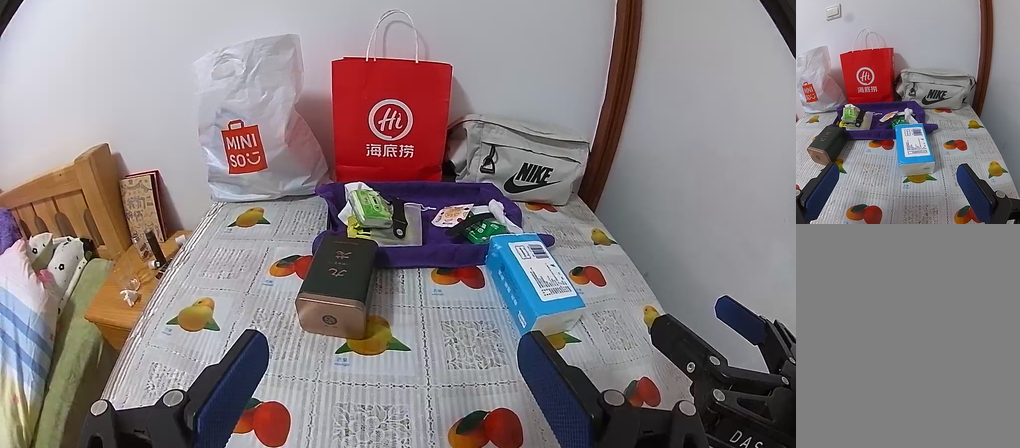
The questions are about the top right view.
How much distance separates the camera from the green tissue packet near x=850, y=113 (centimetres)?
49.6 cm
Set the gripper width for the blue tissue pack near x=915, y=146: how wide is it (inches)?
3.5 in
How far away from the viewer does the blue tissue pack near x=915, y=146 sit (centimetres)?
35.9 cm
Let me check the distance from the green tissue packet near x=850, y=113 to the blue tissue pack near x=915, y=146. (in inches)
11.1 in
